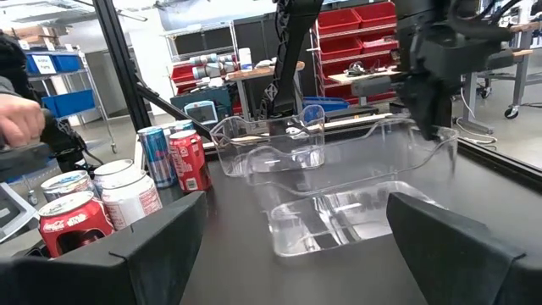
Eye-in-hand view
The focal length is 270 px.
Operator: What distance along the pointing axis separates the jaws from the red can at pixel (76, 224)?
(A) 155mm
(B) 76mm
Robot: (A)
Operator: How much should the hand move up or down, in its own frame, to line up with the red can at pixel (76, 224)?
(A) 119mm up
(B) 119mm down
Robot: (B)
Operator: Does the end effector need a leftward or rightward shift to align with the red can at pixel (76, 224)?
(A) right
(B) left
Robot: (B)
